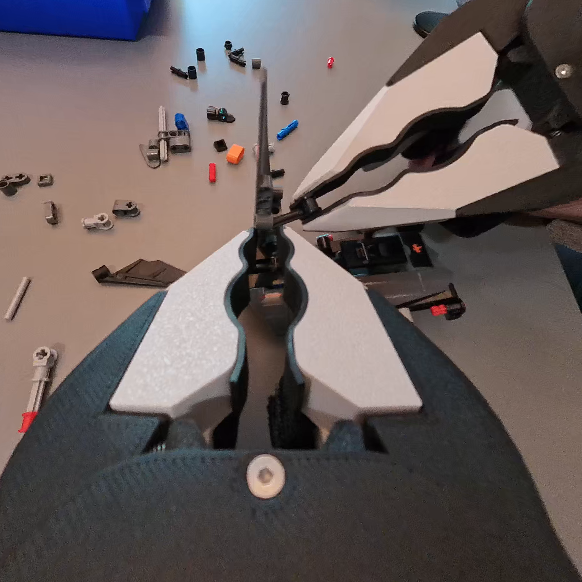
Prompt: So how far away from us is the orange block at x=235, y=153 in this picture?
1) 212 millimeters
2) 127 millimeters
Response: 1) 212 millimeters

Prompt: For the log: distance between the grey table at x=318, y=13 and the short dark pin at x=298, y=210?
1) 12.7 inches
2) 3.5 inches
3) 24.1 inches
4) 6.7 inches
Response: 1) 12.7 inches

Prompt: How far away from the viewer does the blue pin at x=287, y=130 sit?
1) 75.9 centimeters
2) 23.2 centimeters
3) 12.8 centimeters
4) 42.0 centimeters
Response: 2) 23.2 centimeters

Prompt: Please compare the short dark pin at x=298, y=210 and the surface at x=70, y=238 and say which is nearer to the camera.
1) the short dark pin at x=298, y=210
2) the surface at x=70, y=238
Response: 1) the short dark pin at x=298, y=210

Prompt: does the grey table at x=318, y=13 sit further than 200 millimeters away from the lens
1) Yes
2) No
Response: 1) Yes

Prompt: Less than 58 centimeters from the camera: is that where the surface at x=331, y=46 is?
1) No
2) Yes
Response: 2) Yes

